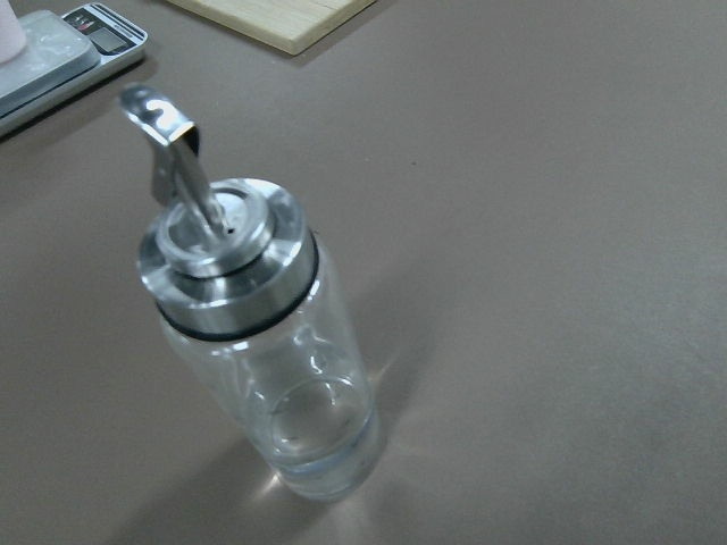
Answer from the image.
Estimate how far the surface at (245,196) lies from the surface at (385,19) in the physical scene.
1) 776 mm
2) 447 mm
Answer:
2)
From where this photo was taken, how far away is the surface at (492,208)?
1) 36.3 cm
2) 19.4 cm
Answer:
1)
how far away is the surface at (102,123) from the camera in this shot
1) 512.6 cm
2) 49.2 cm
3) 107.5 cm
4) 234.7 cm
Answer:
2)
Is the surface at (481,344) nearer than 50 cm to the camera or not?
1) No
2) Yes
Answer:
2)
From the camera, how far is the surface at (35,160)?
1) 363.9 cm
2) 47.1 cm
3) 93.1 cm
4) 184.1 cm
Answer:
2)
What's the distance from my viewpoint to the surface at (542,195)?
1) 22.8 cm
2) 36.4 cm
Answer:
2)
